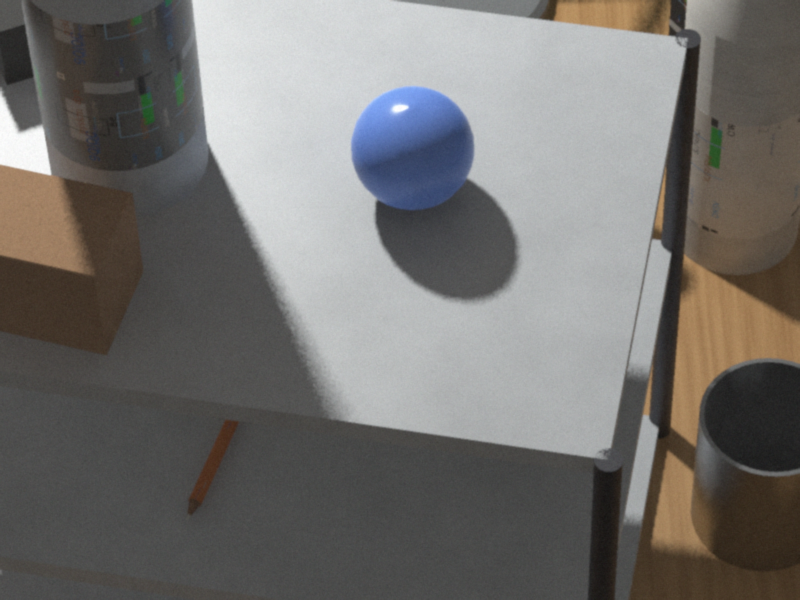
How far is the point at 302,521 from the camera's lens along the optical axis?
1814 mm

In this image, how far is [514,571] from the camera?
179.0cm

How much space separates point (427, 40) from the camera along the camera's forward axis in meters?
1.792

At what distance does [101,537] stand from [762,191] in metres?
0.545

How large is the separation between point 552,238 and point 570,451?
0.460 ft

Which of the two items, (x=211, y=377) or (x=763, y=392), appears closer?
(x=211, y=377)

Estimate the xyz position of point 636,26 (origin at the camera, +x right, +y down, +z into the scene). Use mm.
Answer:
(173, -200, 2312)

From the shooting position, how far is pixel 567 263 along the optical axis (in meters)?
1.691

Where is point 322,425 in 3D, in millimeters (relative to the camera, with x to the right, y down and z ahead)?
(-40, 65, 1637)

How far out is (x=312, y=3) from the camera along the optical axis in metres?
1.811

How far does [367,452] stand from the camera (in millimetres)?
1842

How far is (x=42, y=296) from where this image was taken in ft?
5.358

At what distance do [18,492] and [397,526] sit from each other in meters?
0.222

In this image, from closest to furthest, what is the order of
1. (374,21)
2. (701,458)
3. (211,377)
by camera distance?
(211,377) < (374,21) < (701,458)

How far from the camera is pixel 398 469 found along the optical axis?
1.834 metres

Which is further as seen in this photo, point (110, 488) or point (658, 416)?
point (658, 416)

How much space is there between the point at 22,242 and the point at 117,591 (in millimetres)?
441
